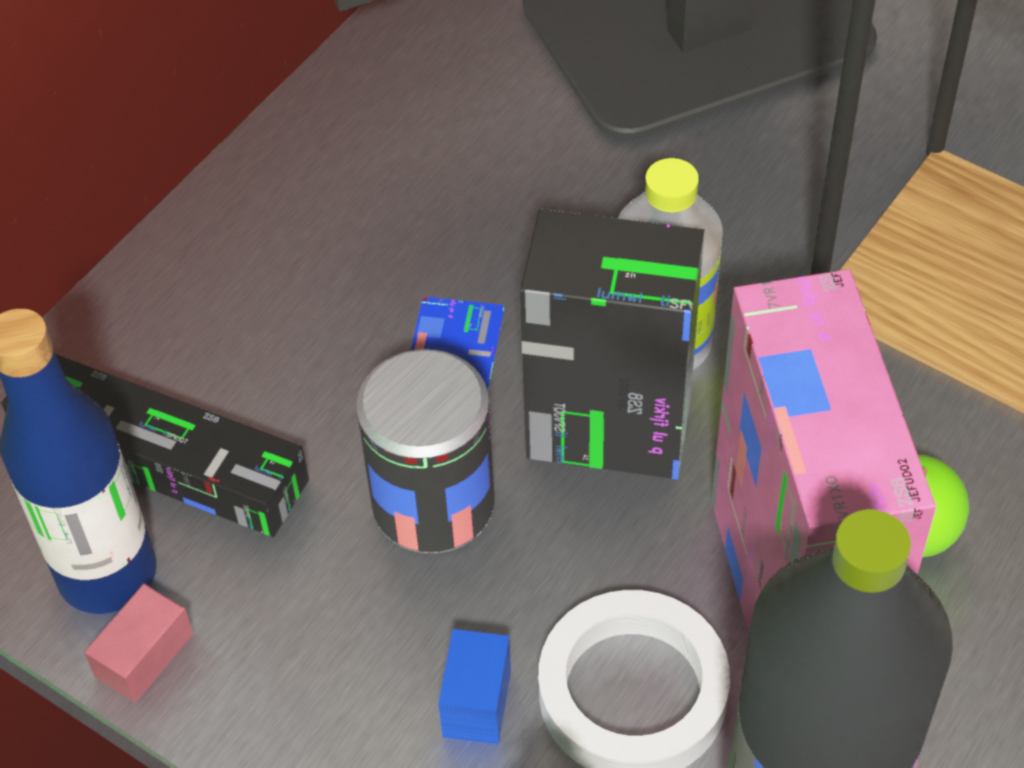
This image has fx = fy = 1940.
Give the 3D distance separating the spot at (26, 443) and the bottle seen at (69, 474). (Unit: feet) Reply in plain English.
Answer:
Roughly 0.1 ft.
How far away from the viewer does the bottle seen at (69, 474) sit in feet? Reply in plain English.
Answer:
The camera is 3.3 ft from the bottle seen at (69, 474).
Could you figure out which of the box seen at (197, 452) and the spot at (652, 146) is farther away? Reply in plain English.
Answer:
the spot at (652, 146)
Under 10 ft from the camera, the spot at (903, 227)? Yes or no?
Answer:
Yes
